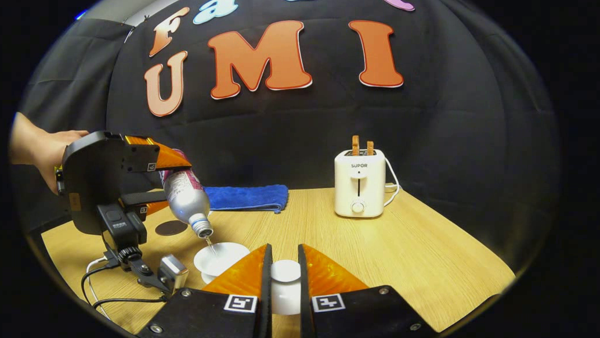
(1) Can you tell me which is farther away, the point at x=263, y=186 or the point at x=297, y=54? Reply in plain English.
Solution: Farther: the point at x=263, y=186
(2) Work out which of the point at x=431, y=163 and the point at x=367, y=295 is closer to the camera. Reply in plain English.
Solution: The point at x=367, y=295 is closest.
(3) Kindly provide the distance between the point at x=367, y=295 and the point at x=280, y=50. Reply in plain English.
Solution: Best guess: 0.675 m.
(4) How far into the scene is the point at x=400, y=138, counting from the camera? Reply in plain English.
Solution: 0.542 m or so.
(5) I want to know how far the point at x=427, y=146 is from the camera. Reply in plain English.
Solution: Approximately 0.525 m.
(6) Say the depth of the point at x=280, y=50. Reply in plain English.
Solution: It's roughly 0.496 m from the lens.
